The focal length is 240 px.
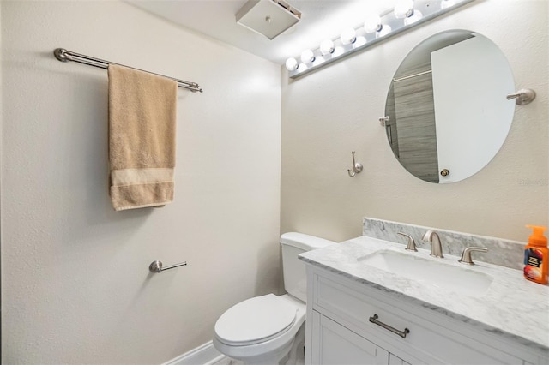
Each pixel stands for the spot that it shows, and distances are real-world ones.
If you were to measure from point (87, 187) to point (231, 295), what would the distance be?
1107mm

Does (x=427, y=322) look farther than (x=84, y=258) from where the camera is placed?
No

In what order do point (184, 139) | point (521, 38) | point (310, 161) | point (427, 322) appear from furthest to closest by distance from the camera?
1. point (310, 161)
2. point (184, 139)
3. point (521, 38)
4. point (427, 322)

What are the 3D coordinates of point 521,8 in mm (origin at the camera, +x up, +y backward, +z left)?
(677, -932, -956)

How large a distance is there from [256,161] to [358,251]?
39.1 inches

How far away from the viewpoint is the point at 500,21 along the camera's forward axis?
974mm

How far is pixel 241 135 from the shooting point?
5.65 ft

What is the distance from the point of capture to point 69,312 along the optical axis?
1.11m

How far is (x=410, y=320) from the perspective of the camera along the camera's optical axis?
2.46ft

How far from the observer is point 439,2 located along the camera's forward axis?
3.62 feet

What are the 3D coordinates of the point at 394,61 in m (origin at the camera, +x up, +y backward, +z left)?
(0.65, -1.28, -0.64)

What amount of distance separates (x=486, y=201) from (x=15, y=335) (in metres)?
2.05

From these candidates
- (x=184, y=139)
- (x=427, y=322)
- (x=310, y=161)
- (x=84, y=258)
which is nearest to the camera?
(x=427, y=322)

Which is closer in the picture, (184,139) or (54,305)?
(54,305)

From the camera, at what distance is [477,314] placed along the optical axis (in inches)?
25.2

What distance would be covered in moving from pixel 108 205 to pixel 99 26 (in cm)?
88

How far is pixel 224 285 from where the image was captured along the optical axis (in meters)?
1.65

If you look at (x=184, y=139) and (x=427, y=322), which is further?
(x=184, y=139)

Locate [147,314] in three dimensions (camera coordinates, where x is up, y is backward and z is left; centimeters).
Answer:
(-73, -133, 71)

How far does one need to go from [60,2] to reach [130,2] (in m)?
0.30

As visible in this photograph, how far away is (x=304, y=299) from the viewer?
60.1 inches

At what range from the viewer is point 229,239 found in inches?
65.7

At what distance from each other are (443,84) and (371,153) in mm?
458
